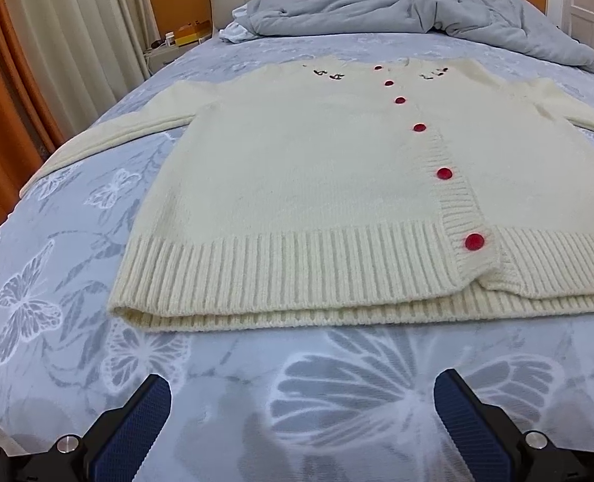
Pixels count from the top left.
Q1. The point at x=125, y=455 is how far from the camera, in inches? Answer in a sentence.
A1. The point at x=125, y=455 lies at roughly 2.6 inches from the camera.

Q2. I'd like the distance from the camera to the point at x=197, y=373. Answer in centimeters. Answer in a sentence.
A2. Seen from the camera, the point at x=197, y=373 lies at a depth of 15.5 centimeters.

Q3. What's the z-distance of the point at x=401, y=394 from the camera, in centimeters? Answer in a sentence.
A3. The point at x=401, y=394 is at a depth of 13.5 centimeters.

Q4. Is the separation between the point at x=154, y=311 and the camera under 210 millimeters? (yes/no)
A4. yes

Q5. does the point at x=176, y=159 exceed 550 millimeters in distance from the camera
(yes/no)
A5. no

